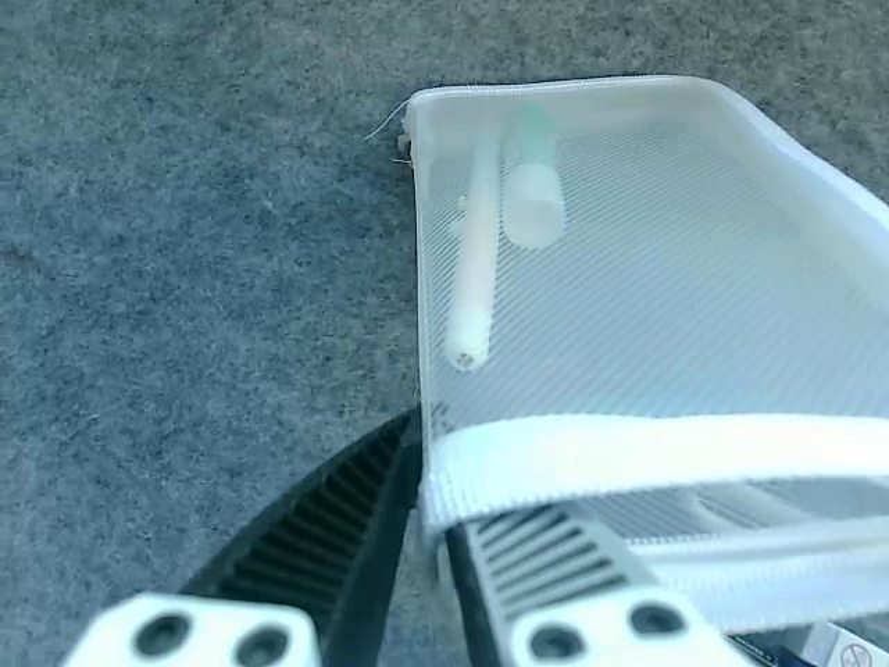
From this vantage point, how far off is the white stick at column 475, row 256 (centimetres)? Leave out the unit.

25.4

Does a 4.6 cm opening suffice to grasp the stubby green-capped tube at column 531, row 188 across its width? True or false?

True.

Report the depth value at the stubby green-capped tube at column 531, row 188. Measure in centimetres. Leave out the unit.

27.3

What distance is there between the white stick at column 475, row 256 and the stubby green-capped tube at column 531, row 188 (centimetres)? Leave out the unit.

4.5

